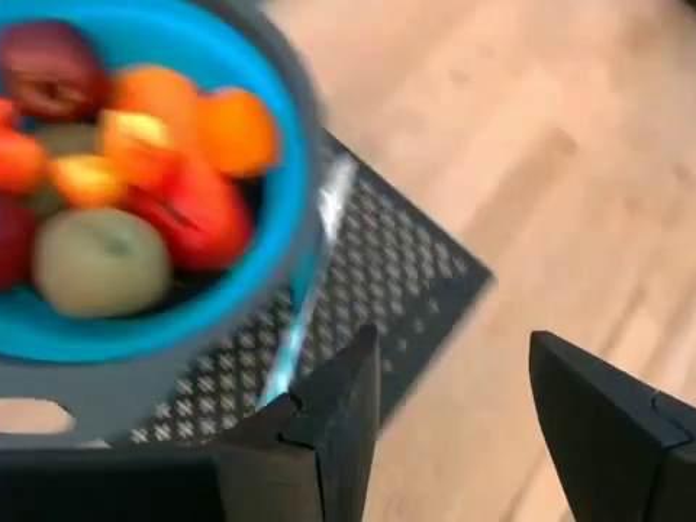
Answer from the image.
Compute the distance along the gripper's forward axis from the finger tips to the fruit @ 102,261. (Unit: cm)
7.4 centimeters
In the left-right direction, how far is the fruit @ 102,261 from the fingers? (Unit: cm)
left 13.0 centimeters
